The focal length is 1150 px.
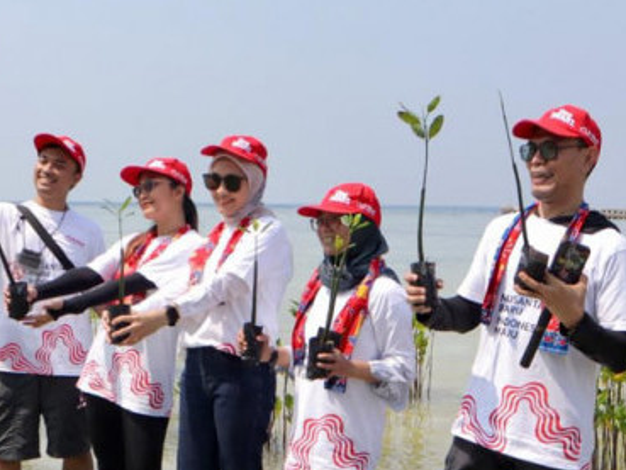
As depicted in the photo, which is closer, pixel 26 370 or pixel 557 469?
pixel 557 469

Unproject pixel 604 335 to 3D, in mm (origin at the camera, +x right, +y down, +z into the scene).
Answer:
(864, 298, 3469)

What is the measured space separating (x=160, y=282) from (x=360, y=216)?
1.17 m

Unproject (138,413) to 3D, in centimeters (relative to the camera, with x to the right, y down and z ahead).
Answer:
(-76, 77, 495)

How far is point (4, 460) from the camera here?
18.3ft

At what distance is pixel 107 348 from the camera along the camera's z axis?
201 inches

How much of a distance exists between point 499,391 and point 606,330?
0.44m

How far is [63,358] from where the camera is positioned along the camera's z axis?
5473mm

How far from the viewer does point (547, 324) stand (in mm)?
3644

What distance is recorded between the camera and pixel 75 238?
543 centimetres

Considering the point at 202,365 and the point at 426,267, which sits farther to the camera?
the point at 202,365

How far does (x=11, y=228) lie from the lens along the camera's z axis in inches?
211

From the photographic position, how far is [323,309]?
4.23m

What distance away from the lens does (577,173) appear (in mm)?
3810

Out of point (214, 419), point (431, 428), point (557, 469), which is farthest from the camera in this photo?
point (431, 428)

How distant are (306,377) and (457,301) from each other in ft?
1.96

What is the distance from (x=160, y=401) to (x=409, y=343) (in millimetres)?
1325

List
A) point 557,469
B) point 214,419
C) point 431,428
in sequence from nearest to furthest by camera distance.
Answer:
point 557,469
point 214,419
point 431,428

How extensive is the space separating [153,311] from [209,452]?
0.65 m

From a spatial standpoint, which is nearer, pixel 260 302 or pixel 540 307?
pixel 540 307

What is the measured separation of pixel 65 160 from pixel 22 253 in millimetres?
499

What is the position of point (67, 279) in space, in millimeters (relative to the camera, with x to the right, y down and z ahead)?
(-1066, 191, 4951)

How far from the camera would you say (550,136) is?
376 cm
